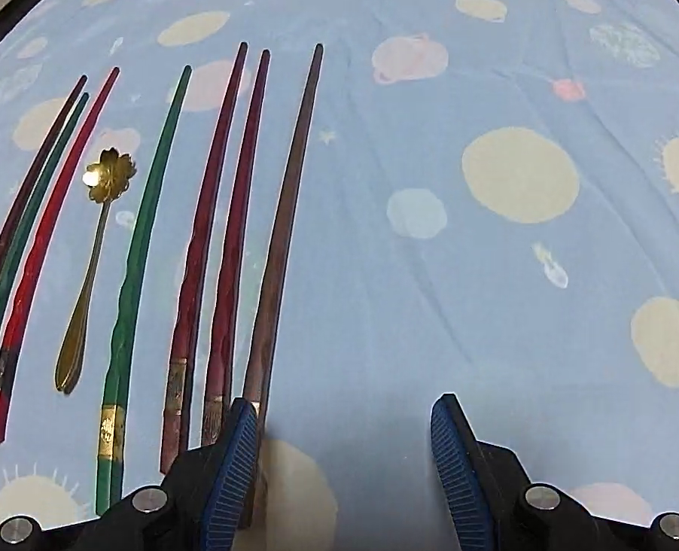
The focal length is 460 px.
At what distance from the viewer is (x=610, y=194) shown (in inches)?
6.84

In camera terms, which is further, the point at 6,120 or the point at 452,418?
the point at 6,120

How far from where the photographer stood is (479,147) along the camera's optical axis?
0.632ft

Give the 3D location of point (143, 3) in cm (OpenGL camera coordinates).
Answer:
(-16.7, 23.5, -32.5)

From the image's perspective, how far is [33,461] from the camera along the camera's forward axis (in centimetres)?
13.9

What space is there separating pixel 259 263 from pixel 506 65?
16.9 cm

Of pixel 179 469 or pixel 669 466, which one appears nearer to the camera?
pixel 179 469

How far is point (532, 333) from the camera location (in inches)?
5.79

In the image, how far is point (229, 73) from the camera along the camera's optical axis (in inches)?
9.52

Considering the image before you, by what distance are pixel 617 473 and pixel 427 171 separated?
13.6 centimetres

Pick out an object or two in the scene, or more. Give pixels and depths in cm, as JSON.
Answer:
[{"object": "gold spoon", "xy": [92, 272], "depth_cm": 18.1}]

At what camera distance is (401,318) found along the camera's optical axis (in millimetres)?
155

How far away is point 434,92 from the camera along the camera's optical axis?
0.702 feet

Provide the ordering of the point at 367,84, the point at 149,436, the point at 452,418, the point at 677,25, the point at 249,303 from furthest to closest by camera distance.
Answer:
1. the point at 677,25
2. the point at 367,84
3. the point at 249,303
4. the point at 149,436
5. the point at 452,418

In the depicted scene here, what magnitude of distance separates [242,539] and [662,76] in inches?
12.58

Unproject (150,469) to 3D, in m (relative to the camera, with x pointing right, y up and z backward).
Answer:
(-0.062, -0.063, -0.135)

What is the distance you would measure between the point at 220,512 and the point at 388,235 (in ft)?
0.387

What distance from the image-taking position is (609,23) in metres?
0.248
